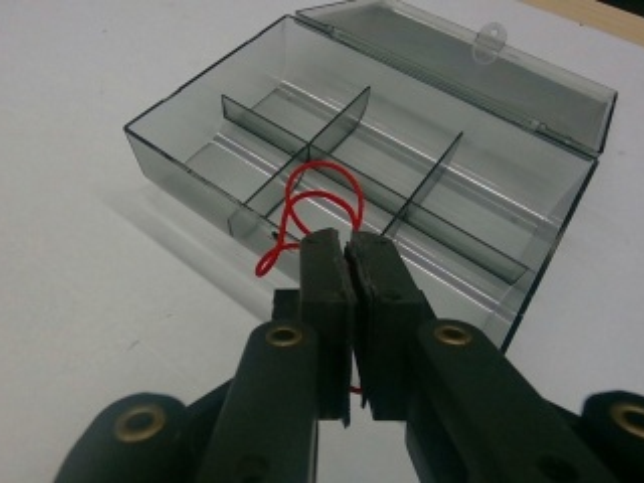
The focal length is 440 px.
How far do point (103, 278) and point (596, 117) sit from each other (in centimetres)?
30.6

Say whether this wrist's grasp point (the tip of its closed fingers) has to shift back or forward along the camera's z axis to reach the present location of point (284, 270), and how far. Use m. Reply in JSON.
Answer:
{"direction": "forward", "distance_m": 0.099}

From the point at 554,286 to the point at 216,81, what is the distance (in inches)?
7.94

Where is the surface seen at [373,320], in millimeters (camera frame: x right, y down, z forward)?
(9, 14, 77)

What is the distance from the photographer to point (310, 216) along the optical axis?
229 millimetres

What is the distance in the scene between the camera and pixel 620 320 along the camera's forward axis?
21.2 centimetres

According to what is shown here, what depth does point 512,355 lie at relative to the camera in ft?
0.650

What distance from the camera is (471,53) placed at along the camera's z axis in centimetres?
31.6

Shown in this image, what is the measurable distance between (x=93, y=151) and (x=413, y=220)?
0.182 meters

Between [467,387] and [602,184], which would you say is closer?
[467,387]

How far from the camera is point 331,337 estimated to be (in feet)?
0.259

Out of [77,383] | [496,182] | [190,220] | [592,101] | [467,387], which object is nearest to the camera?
[467,387]

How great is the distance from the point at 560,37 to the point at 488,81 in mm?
92

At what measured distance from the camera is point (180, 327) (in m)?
0.193

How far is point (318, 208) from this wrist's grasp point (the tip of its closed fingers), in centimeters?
12.2

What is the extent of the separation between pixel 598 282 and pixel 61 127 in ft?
1.007

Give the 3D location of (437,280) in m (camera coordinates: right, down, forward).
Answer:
(0.055, 0.019, 0.212)

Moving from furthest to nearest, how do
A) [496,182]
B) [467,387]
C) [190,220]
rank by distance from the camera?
[496,182] → [190,220] → [467,387]

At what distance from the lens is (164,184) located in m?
0.221

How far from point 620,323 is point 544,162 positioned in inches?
3.35

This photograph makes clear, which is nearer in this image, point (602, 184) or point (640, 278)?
point (640, 278)

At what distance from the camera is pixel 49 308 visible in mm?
192

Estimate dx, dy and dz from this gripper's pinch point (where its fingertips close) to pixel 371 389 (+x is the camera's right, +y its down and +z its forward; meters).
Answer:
(0.004, 0.020, -0.033)

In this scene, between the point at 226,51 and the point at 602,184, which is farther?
the point at 226,51

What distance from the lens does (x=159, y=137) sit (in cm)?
21.6

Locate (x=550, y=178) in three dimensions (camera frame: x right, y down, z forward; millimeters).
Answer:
(118, -33, 230)

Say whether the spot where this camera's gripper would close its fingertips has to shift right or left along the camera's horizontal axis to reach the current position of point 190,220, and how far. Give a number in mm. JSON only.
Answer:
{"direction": "left", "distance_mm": 73}
